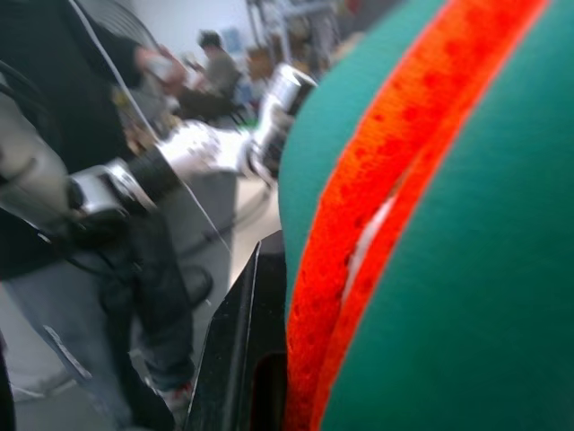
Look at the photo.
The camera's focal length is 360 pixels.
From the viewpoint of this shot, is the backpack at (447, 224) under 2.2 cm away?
no
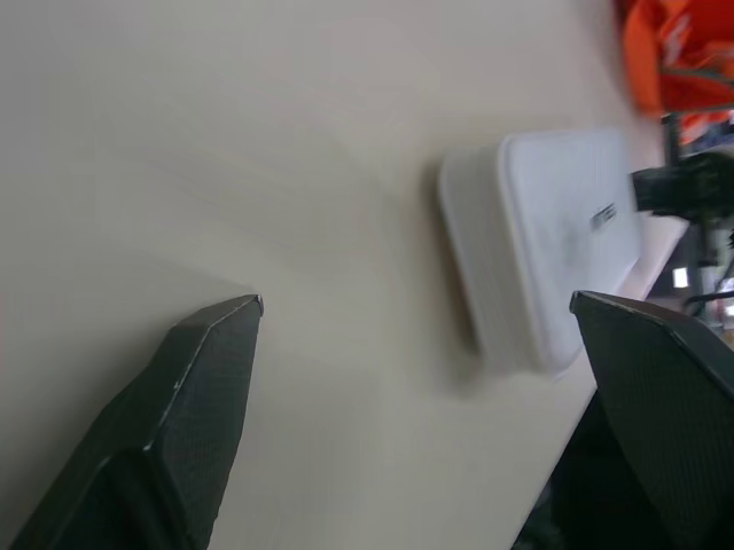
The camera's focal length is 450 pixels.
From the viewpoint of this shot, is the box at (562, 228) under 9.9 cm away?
no
